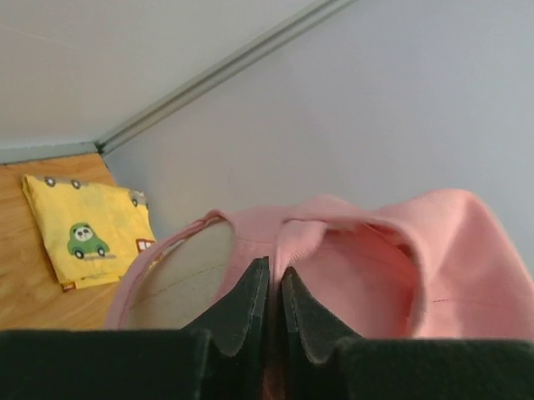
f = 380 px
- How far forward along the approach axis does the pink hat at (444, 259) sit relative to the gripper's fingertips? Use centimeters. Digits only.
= 2
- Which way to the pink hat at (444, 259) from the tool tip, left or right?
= right
